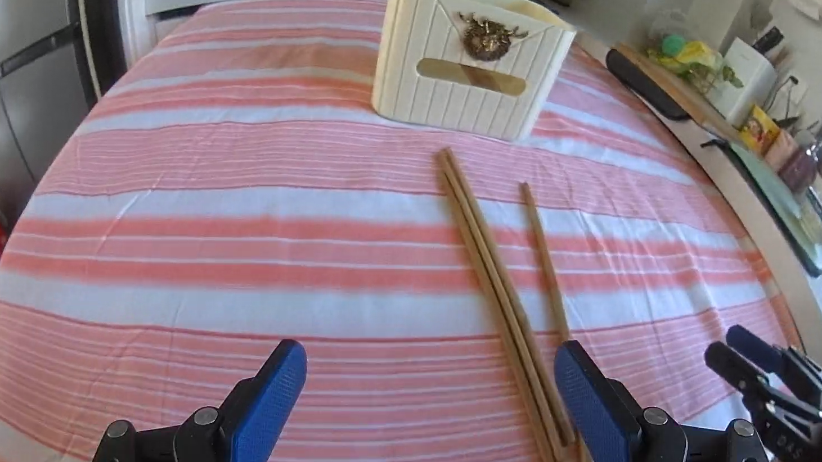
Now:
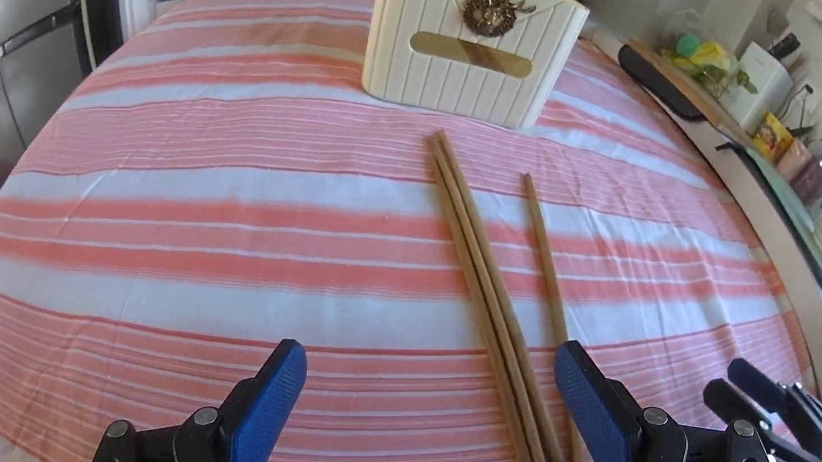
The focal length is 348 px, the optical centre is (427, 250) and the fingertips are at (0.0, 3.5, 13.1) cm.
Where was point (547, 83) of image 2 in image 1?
[539, 99]
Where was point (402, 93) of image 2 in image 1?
[410, 113]
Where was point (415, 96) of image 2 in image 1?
[422, 116]
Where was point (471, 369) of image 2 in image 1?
[487, 351]
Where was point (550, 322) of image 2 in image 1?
[551, 310]
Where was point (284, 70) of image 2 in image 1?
[299, 93]
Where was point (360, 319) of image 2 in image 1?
[392, 314]
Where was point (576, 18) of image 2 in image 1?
[564, 40]
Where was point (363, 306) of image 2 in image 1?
[394, 303]
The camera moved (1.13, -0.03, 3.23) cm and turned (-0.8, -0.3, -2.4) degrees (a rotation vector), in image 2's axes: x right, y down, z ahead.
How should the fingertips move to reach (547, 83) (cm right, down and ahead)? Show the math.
Match in image 1: (539, 99)
Lens distortion: too large to triangulate
Estimated depth ~ 25.1 cm
Right of the camera ~ 9.8 cm
Down from the camera ~ -13.7 cm
Offset = (right, down, depth) - fingertips = (9.8, -13.7, 25.1) - (0.0, 3.5, 13.1) = (9.8, -17.2, 12.0) cm
Between the fingers? no
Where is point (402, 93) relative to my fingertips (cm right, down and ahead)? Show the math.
Match in image 1: (410, 113)
Lens distortion: small
Corrected for the turn = (410, 113) rotated by (0.8, 0.3, 2.4) degrees = (418, 107)
Disparity in x = 418 - 402 = 16 px
Pixels from centre = 418 - 427 = -9 px
Depth = (focal length * move right - pixels from centre * move ahead) / disparity = (348 * 1.13 - (-9) * 3.23) / 16 = (393.24 - (-29.07)) / 16 = 422.31 / 16 = 26.4 cm
Right of the camera ~ -2.1 cm
Down from the camera ~ -12.8 cm
Offset = (right, down, depth) - fingertips = (-2.1, -12.8, 26.4) - (0.0, 3.5, 13.1) = (-2.1, -16.3, 13.3) cm
Between the fingers? no
